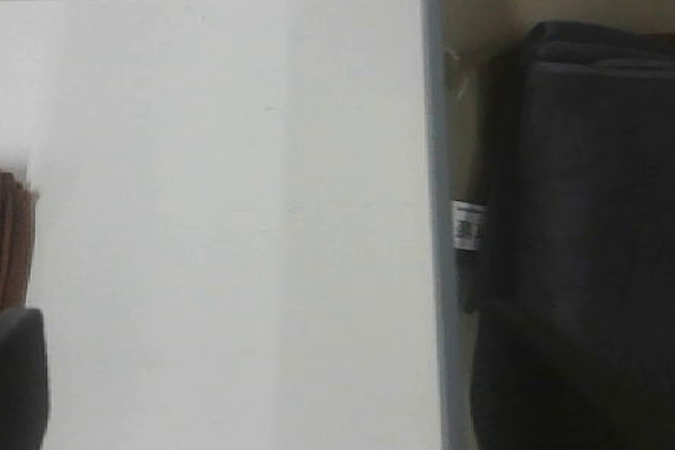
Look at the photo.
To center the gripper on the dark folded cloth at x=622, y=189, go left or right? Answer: right
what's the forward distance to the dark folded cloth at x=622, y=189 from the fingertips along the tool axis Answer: 25.4cm
